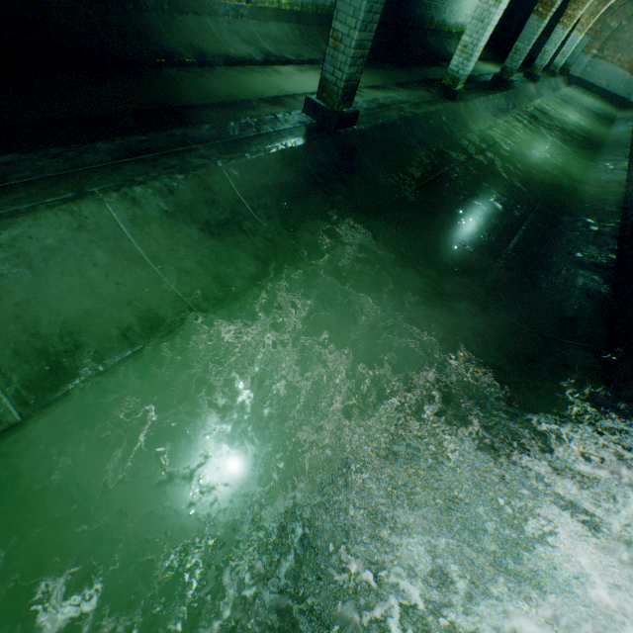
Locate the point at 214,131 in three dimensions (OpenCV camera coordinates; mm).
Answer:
(-1250, -2264, 3863)

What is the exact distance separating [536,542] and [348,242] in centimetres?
322

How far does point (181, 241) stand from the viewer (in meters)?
2.96

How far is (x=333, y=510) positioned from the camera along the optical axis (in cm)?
198

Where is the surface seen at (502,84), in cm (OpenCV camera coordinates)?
(637, -792, 1081)

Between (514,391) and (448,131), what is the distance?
6.59 meters

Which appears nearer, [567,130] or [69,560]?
[69,560]

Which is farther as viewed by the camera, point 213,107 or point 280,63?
point 280,63

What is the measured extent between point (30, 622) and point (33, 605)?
2.4 inches

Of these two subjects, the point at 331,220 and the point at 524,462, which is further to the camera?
the point at 331,220

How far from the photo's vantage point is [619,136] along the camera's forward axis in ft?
38.9

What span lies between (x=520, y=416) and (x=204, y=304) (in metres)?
2.82

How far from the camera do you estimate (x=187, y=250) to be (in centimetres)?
294

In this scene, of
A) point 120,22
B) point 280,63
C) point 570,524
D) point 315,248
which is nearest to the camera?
point 570,524

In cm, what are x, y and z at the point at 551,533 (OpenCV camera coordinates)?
(145, 134, 195)

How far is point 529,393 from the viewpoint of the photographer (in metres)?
2.82

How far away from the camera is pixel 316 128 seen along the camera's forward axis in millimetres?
4715

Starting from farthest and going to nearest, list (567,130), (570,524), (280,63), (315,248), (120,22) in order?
1. (567,130)
2. (280,63)
3. (120,22)
4. (315,248)
5. (570,524)

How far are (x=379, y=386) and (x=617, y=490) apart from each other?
1567mm

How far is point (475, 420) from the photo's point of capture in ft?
8.52

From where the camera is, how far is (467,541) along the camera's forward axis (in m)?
1.96

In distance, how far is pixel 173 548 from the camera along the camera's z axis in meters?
1.78

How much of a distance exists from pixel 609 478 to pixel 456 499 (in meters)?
1.06
